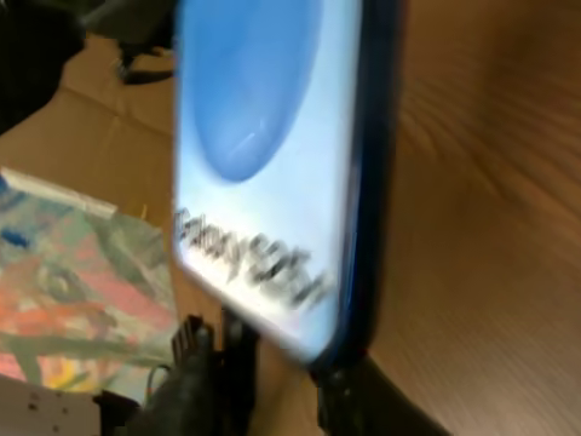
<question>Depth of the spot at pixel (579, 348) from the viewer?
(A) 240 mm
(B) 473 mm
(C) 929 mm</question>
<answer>(A) 240 mm</answer>
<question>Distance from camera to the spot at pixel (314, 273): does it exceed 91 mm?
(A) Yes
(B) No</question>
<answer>(B) No</answer>
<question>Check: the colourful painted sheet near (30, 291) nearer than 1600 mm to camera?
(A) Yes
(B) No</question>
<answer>(A) Yes</answer>
